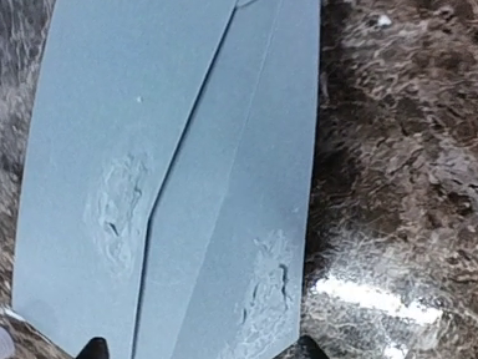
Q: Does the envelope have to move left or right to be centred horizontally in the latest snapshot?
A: right
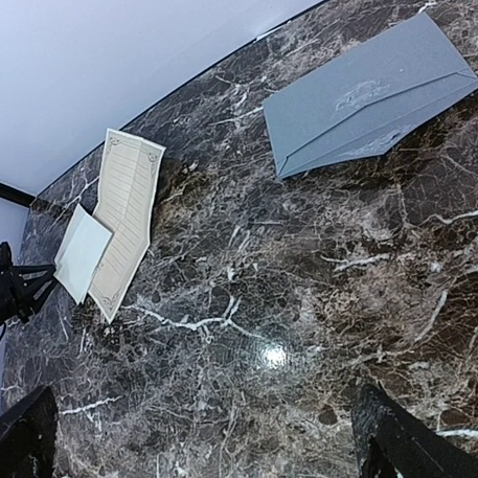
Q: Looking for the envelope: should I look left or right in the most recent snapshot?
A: right
